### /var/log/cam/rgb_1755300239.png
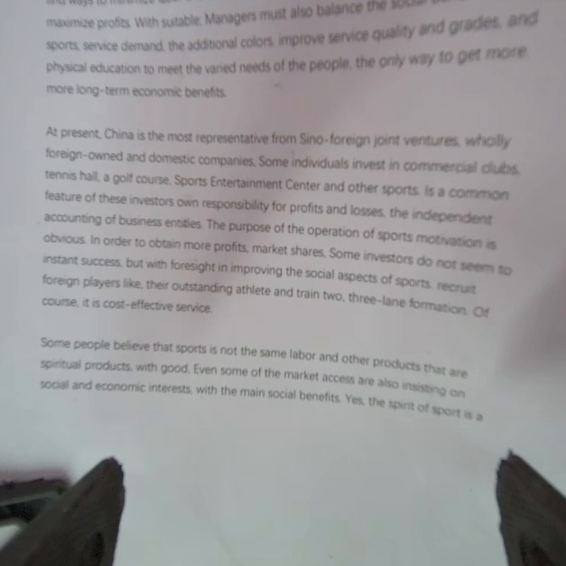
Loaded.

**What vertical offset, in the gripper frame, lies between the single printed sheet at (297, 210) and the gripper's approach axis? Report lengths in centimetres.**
4.3 cm up

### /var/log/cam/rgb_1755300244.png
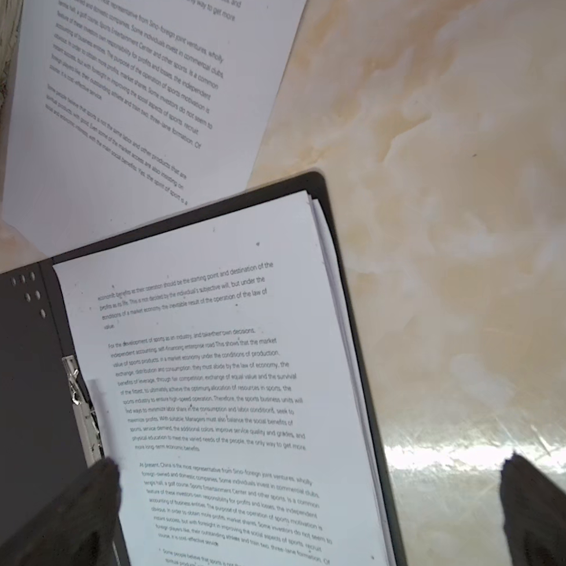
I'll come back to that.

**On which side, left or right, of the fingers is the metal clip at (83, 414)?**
left

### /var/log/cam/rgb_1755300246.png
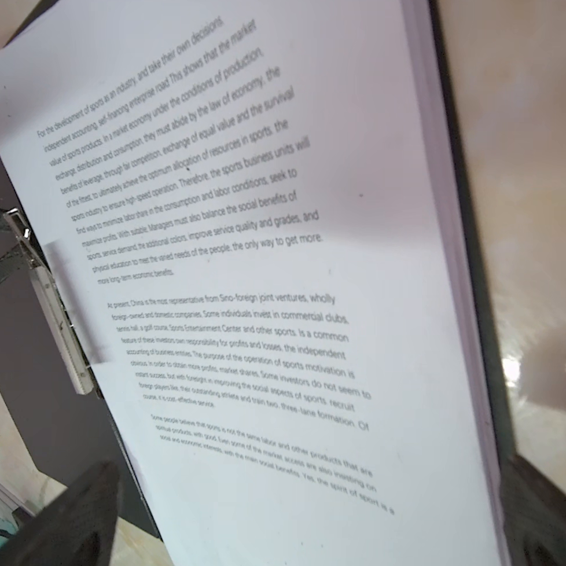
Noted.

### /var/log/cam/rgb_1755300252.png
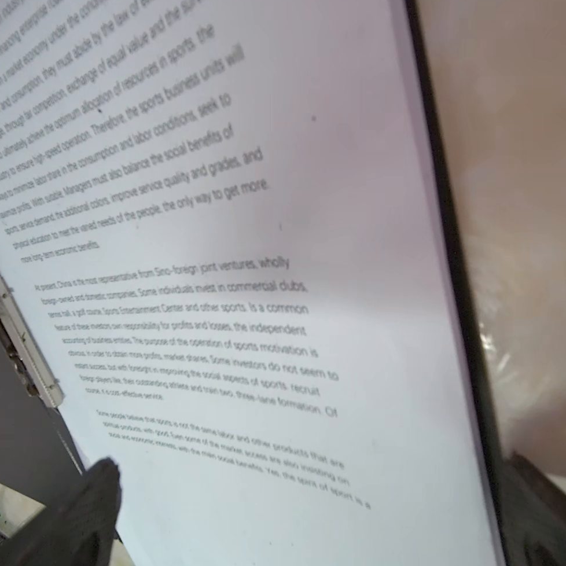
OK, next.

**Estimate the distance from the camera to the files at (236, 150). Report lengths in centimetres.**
around 9.7 cm

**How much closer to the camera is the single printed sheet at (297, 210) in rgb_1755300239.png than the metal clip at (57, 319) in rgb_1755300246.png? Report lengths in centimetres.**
11.4 cm

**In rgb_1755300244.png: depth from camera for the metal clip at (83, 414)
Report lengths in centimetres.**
around 28.6 cm

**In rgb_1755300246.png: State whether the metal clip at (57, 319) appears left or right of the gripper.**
left

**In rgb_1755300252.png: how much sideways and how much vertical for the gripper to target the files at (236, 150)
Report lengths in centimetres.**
1.6 cm left; 6.6 cm up

